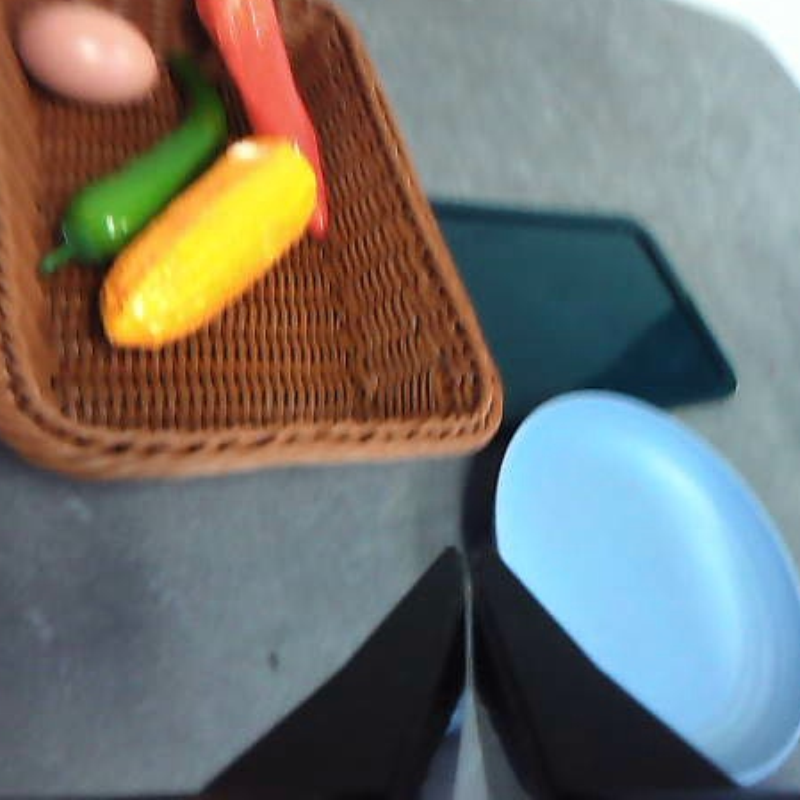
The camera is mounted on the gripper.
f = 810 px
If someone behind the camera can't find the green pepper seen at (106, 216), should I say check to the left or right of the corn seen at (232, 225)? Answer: left
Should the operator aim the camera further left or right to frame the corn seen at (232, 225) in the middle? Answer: left
